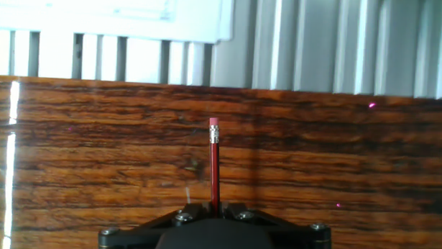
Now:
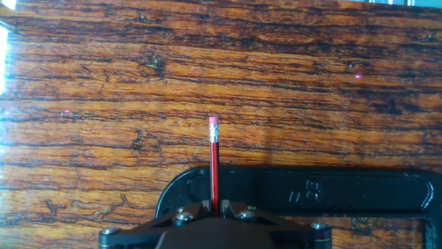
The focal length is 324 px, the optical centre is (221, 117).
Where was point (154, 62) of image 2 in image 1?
[194, 165]
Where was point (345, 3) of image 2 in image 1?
[392, 99]
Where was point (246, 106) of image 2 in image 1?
[289, 209]
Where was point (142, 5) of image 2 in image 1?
[181, 105]
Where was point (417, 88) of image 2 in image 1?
out of view
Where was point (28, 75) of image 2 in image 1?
[60, 181]
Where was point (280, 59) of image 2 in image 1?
[325, 158]
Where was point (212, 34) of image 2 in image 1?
[254, 134]
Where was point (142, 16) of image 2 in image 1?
[180, 117]
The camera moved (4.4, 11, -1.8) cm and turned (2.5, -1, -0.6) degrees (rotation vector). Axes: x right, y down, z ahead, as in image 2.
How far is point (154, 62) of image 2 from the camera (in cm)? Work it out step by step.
In image 1: (194, 165)
Lens distortion: small
Without the rotation = (194, 165) rotated by (-2.5, 1, 0.6) degrees = (199, 179)
Disparity in y = 179 - 62 = 117 px
Pixels from centre = 179 - 117 = 62 px
Depth = (focal length * move down - pixels from centre * move ahead) / disparity = (324 * 11 - 62 * (-1.8)) / 117 = (3564 - (-111.6)) / 117 = 3675.6 / 117 = 31.4 cm
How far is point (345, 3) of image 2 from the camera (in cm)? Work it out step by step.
In image 1: (392, 99)
Lens distortion: small
Without the rotation = (392, 99) rotated by (-2.5, 1, 0.6) degrees = (399, 115)
Disparity in y = 115 - 3 = 112 px
Pixels from centre = 115 - 117 = -2 px
Depth = (focal length * move down - pixels from centre * move ahead) / disparity = (324 * 11 - (-2) * (-1.8)) / 112 = (3564 - 3.6) / 112 = 3560.4 / 112 = 31.8 cm
